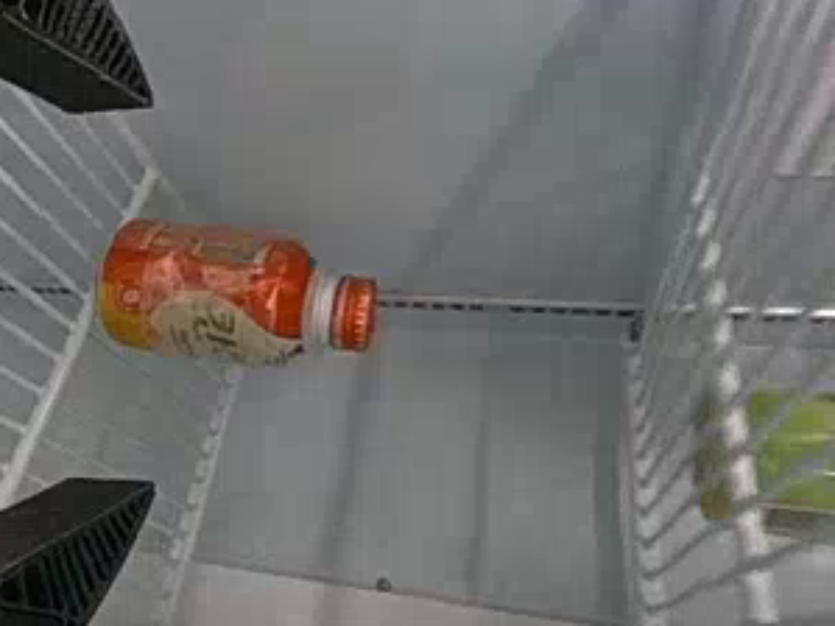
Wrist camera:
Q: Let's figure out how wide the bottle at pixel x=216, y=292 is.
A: 0.064 metres
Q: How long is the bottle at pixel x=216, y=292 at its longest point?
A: 0.128 metres
